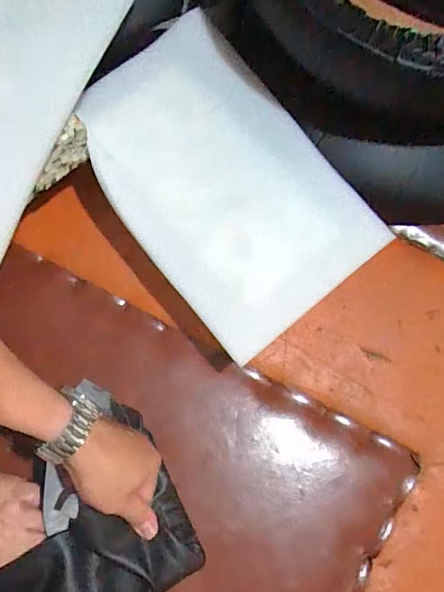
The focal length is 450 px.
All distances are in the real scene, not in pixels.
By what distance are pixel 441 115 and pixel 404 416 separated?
34.4cm

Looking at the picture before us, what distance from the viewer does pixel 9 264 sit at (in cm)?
55.8

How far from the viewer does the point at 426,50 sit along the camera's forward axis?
43.7cm

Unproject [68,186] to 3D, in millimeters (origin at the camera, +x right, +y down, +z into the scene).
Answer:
(-190, -135, 547)

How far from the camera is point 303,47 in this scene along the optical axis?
0.51 meters

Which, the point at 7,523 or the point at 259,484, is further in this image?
the point at 259,484

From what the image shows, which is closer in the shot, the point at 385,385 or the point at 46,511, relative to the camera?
the point at 46,511

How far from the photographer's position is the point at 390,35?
0.45m

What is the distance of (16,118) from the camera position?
0.42 metres

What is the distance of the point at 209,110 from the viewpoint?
1.779 feet

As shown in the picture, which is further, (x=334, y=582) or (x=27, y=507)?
(x=334, y=582)

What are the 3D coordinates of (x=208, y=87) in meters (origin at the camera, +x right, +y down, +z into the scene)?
(-0.017, -0.248, 0.540)

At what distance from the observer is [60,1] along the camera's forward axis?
559 mm

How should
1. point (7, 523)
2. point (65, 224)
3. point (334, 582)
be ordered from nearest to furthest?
point (7, 523) < point (334, 582) < point (65, 224)

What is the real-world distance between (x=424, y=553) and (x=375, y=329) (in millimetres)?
255

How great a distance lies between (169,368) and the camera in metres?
0.55

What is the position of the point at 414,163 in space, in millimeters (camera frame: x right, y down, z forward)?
(234, -161, 570)

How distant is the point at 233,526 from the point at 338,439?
0.16 meters

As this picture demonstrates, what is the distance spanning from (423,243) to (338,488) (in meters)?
0.33

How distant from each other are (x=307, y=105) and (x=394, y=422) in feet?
1.28

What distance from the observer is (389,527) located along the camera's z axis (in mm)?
516

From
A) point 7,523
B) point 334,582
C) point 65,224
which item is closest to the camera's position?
point 7,523

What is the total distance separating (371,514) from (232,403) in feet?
0.65
